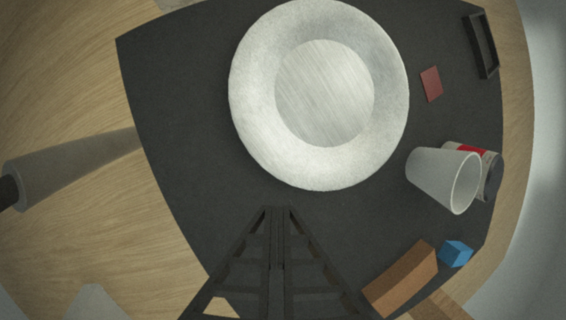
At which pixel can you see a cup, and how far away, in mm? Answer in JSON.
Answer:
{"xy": [443, 174], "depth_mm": 202}

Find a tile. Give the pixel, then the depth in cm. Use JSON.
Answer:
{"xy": [431, 83], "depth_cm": 25.6}

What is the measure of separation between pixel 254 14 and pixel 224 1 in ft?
0.124

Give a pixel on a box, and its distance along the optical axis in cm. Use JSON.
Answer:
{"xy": [402, 279], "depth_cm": 29.2}

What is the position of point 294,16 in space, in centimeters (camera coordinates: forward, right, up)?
(18.7, 1.3, 15.0)

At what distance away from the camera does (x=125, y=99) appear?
76.3 centimetres

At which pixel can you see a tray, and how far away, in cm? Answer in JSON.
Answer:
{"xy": [484, 44], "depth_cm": 27.3}

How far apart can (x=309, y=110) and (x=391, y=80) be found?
116 mm

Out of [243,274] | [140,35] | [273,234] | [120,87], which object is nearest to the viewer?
[273,234]

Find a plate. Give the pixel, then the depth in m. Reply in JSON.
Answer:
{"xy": [318, 94], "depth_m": 0.223}

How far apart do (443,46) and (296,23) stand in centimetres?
26.8

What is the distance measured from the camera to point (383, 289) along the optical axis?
30.0cm

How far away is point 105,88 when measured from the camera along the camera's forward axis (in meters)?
0.721

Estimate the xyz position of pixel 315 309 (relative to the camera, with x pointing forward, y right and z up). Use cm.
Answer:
(31.6, 6.0, -27.1)

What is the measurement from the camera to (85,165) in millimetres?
322

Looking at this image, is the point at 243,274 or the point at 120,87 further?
the point at 120,87

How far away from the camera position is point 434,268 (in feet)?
1.030

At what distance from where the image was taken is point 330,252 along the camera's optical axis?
0.285 m

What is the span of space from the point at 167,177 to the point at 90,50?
42.74 inches

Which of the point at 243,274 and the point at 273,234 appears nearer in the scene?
the point at 273,234

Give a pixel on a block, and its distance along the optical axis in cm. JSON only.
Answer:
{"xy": [455, 253], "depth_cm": 32.7}

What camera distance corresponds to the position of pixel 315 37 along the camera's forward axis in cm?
20.6

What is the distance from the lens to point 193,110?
8.00 inches
